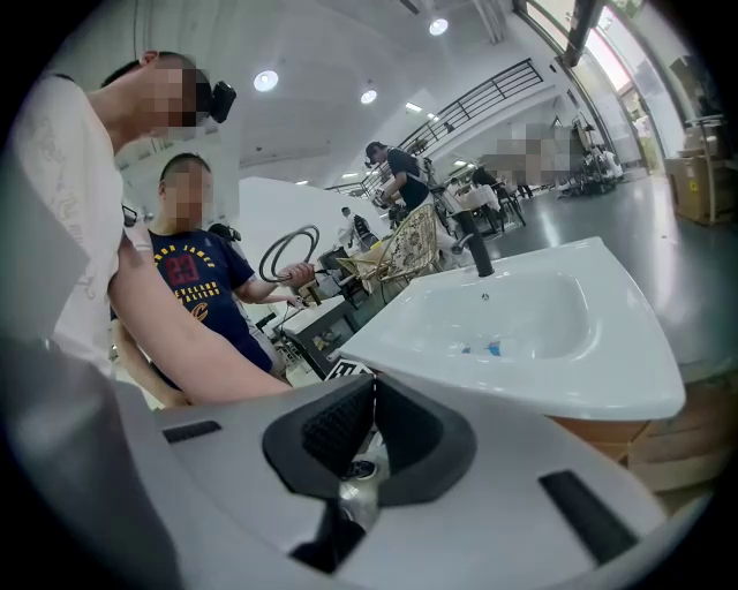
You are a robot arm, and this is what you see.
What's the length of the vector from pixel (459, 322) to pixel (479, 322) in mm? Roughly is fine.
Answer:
roughly 50 mm
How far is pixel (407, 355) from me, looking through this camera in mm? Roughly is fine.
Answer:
It's about 304 mm away.
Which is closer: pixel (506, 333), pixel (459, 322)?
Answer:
Pixel (506, 333), I think.
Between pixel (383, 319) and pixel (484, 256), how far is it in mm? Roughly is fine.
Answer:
Approximately 326 mm.
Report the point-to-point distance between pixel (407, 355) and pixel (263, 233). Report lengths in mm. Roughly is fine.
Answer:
About 3670 mm apart.
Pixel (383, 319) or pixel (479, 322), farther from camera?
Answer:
Pixel (383, 319) is the farther one.
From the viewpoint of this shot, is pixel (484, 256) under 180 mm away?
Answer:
nope
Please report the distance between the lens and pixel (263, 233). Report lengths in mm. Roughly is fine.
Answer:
About 2962 mm from the camera.
